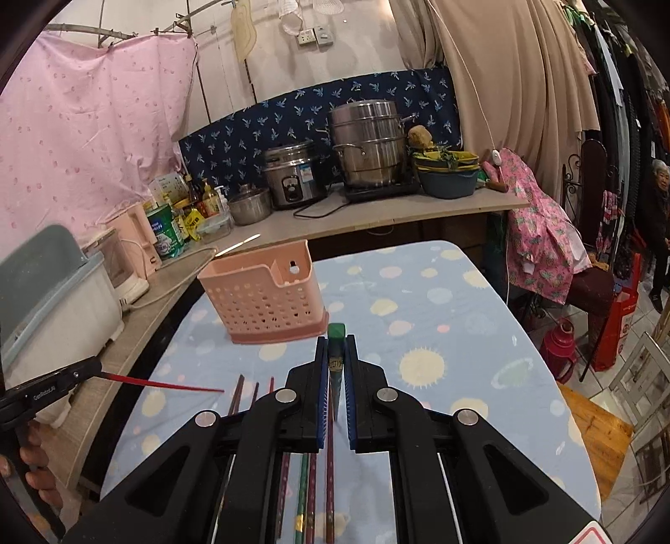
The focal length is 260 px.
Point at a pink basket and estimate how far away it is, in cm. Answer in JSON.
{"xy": [264, 293], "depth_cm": 38.1}
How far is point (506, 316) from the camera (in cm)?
34.7
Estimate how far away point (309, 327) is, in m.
0.419
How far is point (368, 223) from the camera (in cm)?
72.8
